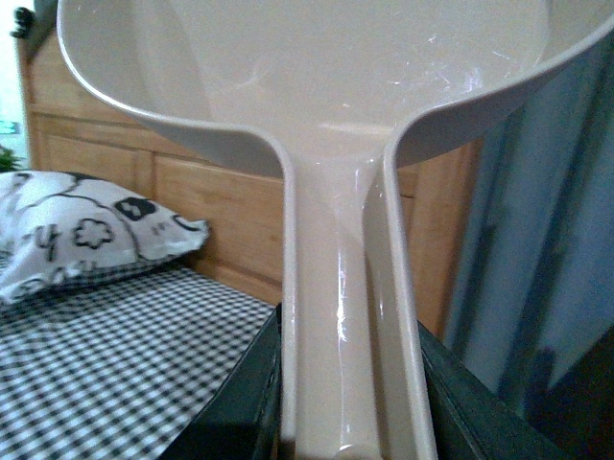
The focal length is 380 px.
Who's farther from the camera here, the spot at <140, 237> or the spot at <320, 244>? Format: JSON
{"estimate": "spot at <140, 237>"}
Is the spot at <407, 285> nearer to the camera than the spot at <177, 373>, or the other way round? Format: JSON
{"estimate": "spot at <407, 285>"}
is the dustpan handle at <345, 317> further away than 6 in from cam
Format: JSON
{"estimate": false}
